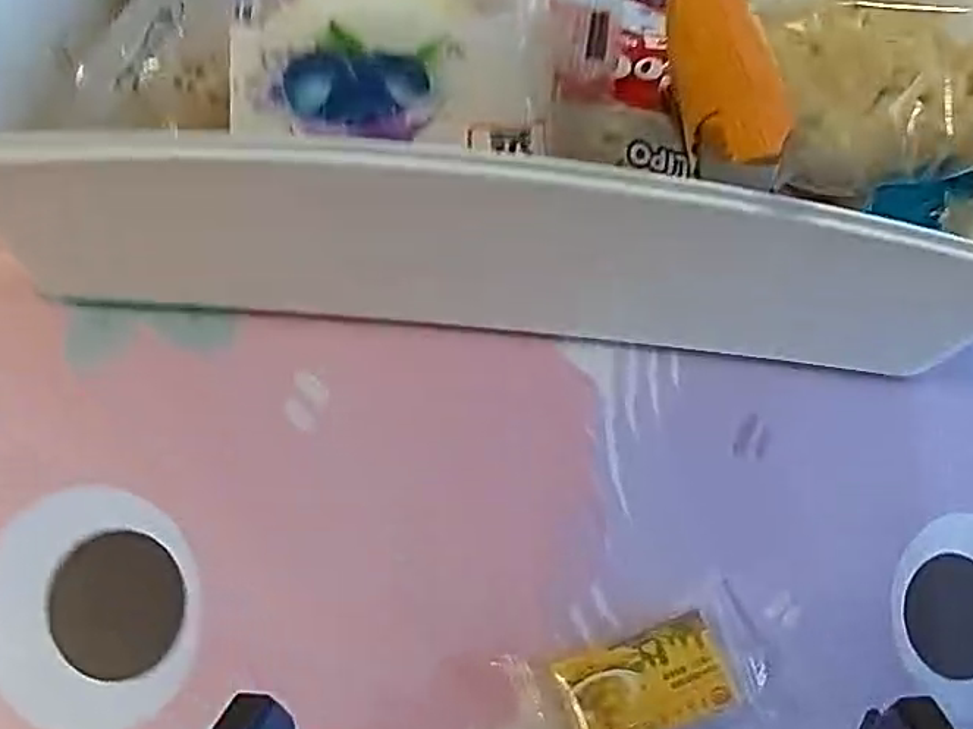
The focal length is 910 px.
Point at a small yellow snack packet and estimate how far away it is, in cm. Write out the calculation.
Pixel: (649, 688)
Opposite edges: (559, 714), (730, 659)
Apparent size = √((730 - 559)² + (714 - 659)²) = 180 px
Physical size ≈ 4.5 cm
Distance from the camera = focal length × physical size / apparent size = 910 × 4.5 / 180 = 22.8 cm
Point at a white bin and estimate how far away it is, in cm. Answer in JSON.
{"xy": [433, 231], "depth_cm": 20.4}
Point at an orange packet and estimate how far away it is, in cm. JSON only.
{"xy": [727, 47], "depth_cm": 16.5}
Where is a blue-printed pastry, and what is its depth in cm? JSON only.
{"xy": [360, 69], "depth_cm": 17.6}
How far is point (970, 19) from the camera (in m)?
0.225
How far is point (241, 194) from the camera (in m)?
0.186
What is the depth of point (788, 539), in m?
0.262
